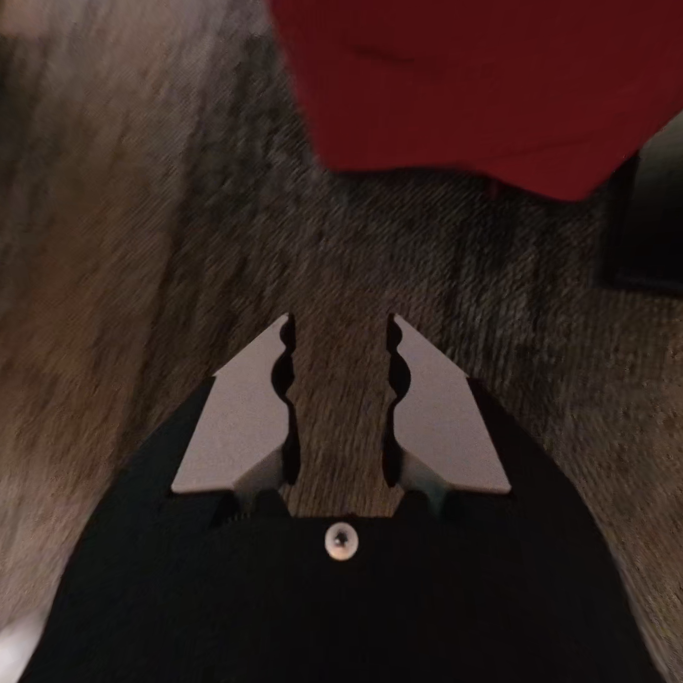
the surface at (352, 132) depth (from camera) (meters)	0.27
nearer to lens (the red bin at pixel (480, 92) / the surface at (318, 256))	red bin at pixel (480, 92)
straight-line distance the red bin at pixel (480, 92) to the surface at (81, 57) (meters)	0.60
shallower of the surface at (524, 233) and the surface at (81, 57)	surface at (524, 233)
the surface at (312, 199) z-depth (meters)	0.35
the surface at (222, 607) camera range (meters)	0.04
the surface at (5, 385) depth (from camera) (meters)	0.40
